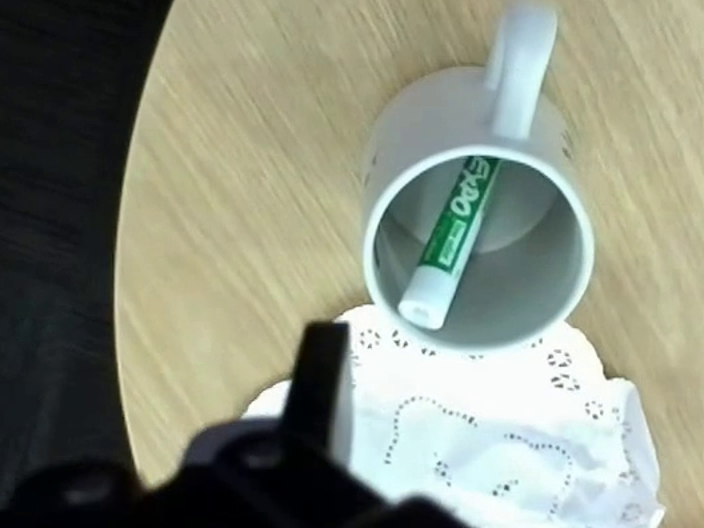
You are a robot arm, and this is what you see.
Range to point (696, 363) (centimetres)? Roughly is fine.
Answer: 49
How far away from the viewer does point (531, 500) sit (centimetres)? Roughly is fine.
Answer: 51
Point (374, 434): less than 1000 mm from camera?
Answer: yes
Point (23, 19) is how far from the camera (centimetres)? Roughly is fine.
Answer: 121
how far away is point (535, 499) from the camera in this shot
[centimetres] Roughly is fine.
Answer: 50
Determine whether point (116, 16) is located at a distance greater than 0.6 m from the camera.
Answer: yes
